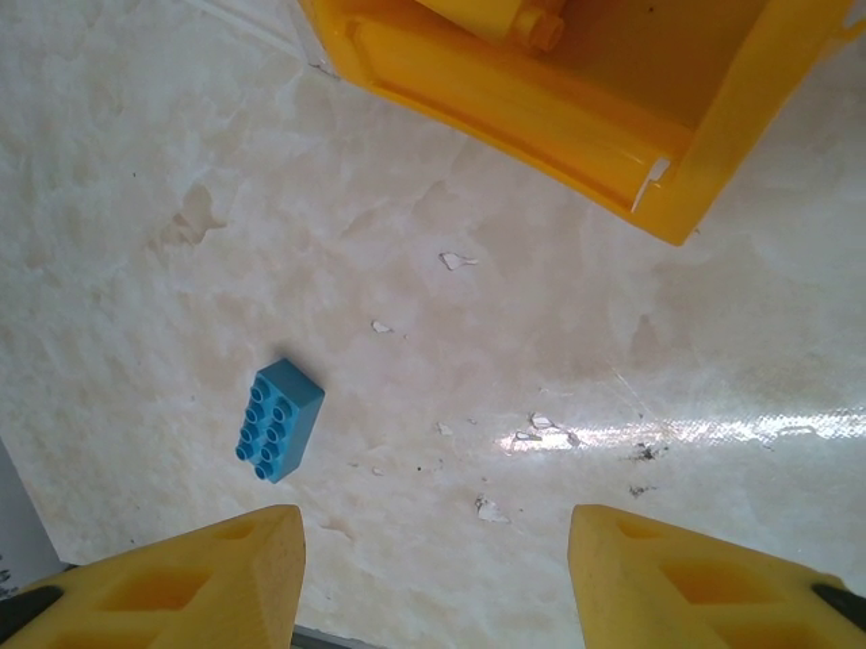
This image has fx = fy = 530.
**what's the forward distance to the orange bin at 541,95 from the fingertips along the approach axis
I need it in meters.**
0.074

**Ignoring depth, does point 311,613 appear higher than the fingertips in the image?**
no

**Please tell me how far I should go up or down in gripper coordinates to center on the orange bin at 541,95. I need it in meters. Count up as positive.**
0.068

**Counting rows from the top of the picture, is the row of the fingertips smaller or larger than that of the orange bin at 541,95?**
larger

